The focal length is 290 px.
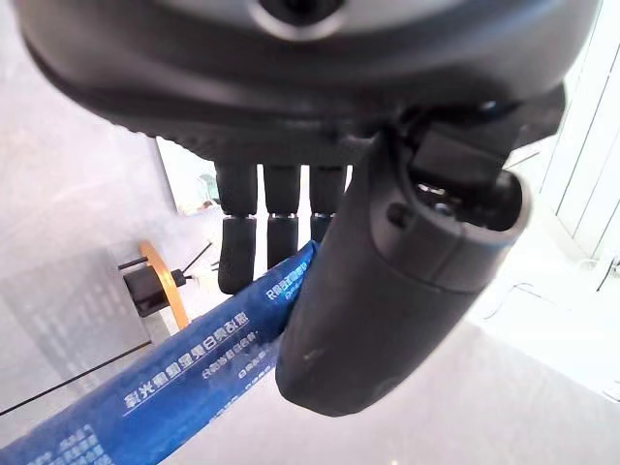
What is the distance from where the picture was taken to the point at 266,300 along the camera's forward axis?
0.098 metres

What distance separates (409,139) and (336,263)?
0.029 m

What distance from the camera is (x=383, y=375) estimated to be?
0.070 m

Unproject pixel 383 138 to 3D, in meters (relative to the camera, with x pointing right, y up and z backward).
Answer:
(0.013, 0.019, -0.053)

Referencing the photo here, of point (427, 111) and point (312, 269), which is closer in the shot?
point (427, 111)

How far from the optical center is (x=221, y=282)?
140 millimetres

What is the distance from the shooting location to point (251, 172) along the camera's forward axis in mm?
133

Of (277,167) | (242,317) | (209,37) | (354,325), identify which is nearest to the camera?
(209,37)

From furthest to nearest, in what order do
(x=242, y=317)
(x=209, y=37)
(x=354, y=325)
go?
(x=242, y=317)
(x=354, y=325)
(x=209, y=37)

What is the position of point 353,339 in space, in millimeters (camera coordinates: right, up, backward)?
(10, -23, -68)

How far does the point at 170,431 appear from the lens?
0.075 metres

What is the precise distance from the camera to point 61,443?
0.067 meters

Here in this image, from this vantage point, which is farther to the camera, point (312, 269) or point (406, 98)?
point (312, 269)

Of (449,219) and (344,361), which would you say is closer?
(449,219)

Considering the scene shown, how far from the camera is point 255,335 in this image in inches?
3.63

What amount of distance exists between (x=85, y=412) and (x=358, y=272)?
0.247ft

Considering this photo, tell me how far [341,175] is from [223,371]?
0.087 meters

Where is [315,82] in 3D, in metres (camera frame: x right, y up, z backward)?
(0.001, 0.023, -0.043)

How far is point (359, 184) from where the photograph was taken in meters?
0.058

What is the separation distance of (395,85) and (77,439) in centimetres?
9.8

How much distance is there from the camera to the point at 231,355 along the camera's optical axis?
8.7 centimetres

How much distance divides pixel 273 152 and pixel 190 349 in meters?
0.066

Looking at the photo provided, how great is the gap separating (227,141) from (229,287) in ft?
0.253
